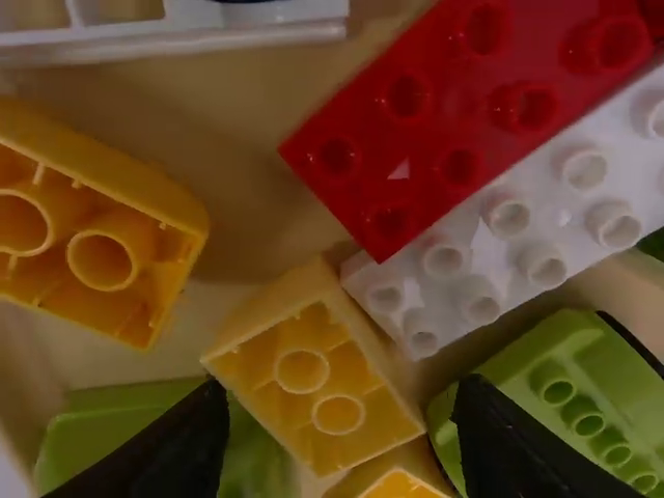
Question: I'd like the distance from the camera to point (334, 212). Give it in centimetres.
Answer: About 8.7 cm

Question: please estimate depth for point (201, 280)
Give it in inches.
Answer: About 4.2 in

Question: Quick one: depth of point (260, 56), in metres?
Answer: About 0.086 m

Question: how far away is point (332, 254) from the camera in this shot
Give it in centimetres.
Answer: About 10.5 cm

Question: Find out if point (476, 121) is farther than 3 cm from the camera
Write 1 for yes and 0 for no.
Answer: 1

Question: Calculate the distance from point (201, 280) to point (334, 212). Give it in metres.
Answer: About 0.043 m

